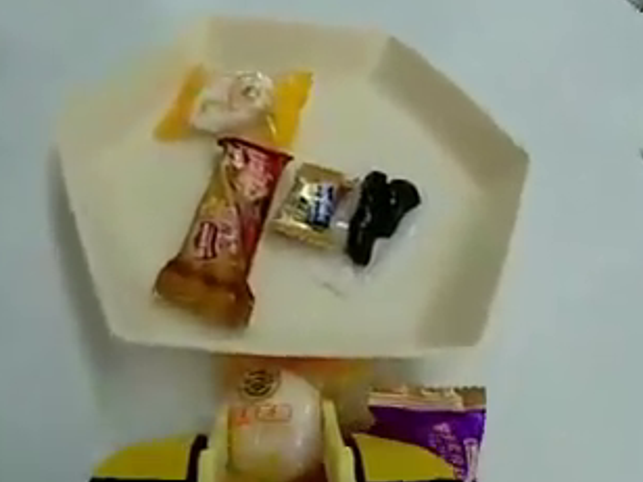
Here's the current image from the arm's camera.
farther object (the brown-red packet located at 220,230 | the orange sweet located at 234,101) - The orange sweet
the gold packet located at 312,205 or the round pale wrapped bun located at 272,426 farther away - The gold packet
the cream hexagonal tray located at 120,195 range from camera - 18.4 cm
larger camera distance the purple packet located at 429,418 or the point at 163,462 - The purple packet located at 429,418
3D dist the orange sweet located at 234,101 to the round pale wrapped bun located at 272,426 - 14.7 cm
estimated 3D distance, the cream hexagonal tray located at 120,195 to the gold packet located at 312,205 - 8.7 cm
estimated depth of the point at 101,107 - 18.7 cm
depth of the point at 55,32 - 27.6 cm
